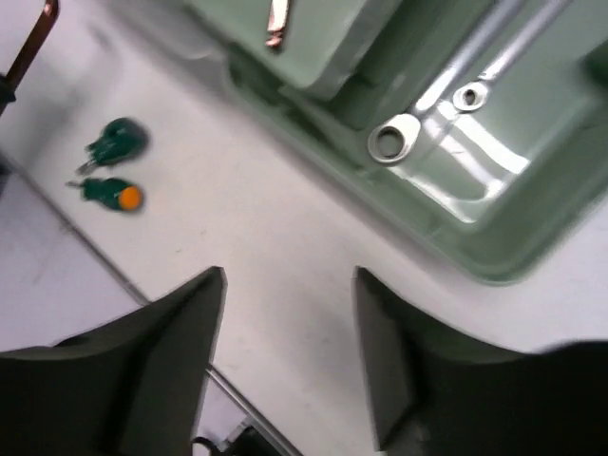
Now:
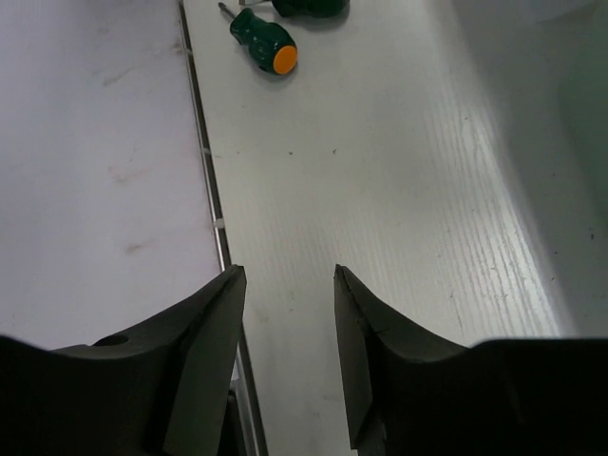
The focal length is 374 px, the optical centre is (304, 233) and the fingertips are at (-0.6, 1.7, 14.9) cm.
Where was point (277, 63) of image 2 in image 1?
[127, 204]
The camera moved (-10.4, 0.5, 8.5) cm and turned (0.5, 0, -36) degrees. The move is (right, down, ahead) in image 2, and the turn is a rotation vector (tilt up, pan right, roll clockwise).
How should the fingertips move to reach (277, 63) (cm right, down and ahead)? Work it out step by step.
Match in image 1: (127, 204)
Lens distortion: small
With the camera's turn undone = (127, 204) rotated by (-0.5, 0, 36) degrees = (177, 109)
Parallax in x = 177 - 277 = -100 px
Pixels from centre = 177 - 304 = -127 px
Depth = (focal length * move right - pixels from centre * move ahead) / parallax = (374 * (-10.4) - (-127) * 8.5) / (-100) = (-3889.6 - (-1079.5)) / (-100) = -2810.1 / (-100) = 28.1 cm
Right of the camera = (x - centre x) * depth / focal length = (277 - 304) * 28.1 / 374 = -2.0 cm
Down from the camera = (y - centre y) * depth / focal length = (63 - 233) * 28.1 / 374 = -12.8 cm
Offset = (right, down, depth) - fingertips = (-2.0, -12.8, 28.1) - (-0.6, 1.7, 14.9) = (-1.4, -14.5, 13.2) cm
If I closed now, would that point be between the fingertips? no
